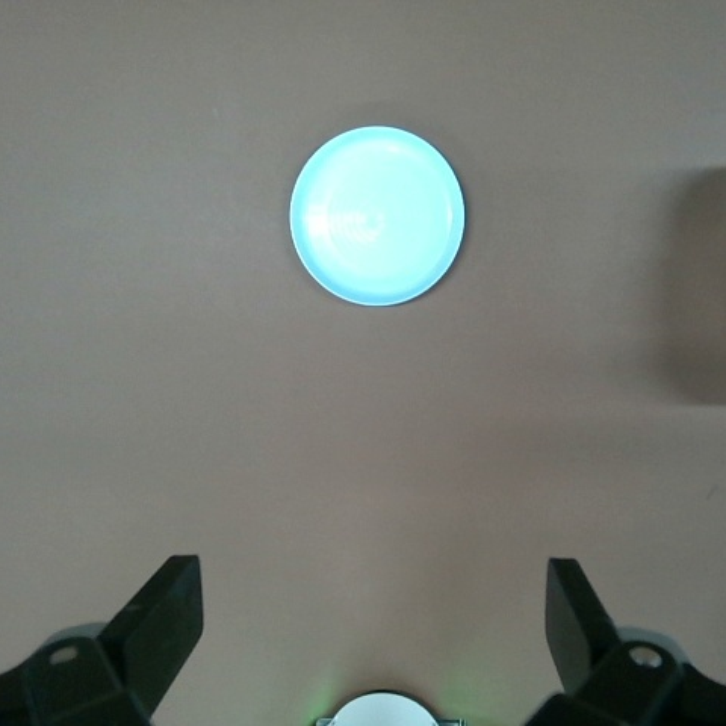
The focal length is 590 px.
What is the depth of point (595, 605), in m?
0.125
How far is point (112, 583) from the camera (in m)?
0.727
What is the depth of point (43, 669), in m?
0.101
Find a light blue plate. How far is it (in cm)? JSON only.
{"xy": [377, 200], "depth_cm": 63.4}
